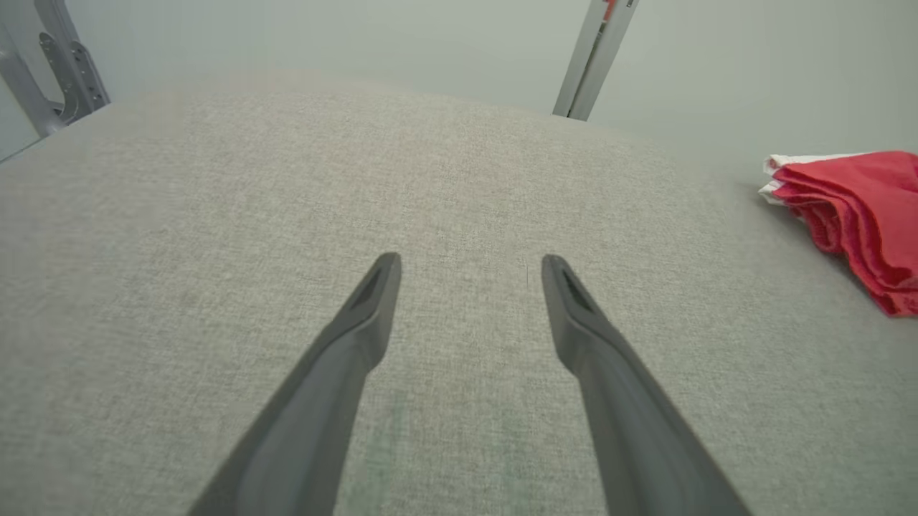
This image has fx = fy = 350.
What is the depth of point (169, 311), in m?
0.155
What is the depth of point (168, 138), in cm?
24.9
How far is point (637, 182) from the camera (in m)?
0.298
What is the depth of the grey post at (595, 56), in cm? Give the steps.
Physical size ≈ 7.8 cm
Endpoints: (574, 47), (612, 63)
Size in the image = √((612 - 574)² + (63 - 47)²) = 41 px
Distance from the camera = focal length · physical size / size in the image = 350 · 7.8 / 41 = 66.6 cm
